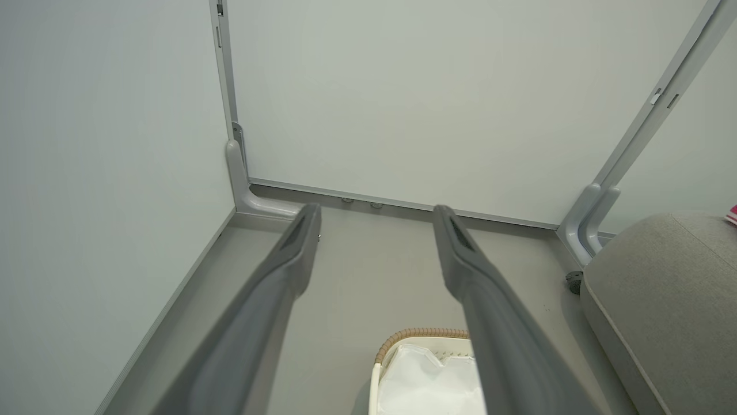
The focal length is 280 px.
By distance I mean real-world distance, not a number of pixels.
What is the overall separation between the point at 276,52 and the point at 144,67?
332 mm

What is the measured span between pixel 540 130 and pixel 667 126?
318 millimetres

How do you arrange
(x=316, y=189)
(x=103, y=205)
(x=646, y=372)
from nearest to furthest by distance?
(x=103, y=205), (x=646, y=372), (x=316, y=189)

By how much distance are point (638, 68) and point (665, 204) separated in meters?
0.466

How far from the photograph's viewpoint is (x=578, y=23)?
0.551 m

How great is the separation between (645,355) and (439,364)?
0.374m

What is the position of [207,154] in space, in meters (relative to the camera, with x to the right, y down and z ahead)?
(-0.327, -0.129, 0.559)

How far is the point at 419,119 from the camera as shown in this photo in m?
0.702

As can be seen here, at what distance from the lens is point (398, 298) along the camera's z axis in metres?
0.679

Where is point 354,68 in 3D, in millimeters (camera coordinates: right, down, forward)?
(-34, -345, 639)

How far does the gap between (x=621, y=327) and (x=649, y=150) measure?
0.497 m

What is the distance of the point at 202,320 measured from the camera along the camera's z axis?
1.876 ft

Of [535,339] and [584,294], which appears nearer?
[535,339]

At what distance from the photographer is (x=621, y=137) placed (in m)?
0.692

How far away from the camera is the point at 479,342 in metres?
0.073

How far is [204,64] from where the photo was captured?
500 mm

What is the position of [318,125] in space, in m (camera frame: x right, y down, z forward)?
(-0.132, -0.244, 0.729)

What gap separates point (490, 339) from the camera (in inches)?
2.72

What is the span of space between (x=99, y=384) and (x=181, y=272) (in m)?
0.210

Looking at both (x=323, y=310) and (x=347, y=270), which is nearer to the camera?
(x=323, y=310)

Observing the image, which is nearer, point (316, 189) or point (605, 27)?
point (605, 27)

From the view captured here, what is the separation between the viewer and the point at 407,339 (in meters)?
0.448

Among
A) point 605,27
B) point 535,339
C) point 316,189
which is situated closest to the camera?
point 535,339
